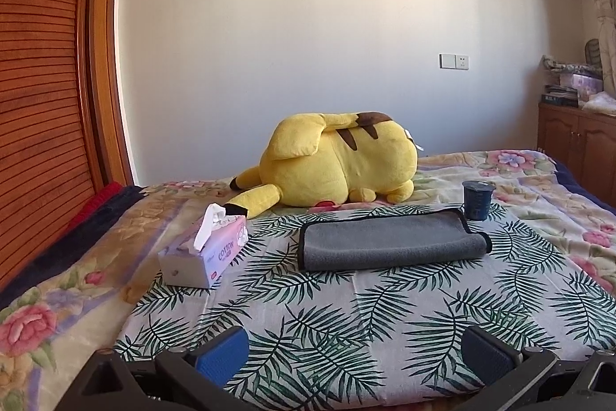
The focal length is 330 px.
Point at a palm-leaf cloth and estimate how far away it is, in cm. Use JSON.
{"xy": [354, 313], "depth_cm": 38.9}
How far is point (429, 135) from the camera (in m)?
1.77
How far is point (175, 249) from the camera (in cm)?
43.7
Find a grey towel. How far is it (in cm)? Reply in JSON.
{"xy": [392, 240], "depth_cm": 53.5}
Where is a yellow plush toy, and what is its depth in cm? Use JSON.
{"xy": [341, 162], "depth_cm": 76.4}
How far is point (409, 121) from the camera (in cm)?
172.5
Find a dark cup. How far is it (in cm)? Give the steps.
Pixel: (479, 199)
Opposite edges: (463, 201), (491, 201)
Span in the image = 491 − 463 = 28 px
True span ≈ 5.5 cm
Depth = focal length × true span ÷ span in the image = 330 × 5.5 ÷ 28 = 64.8 cm
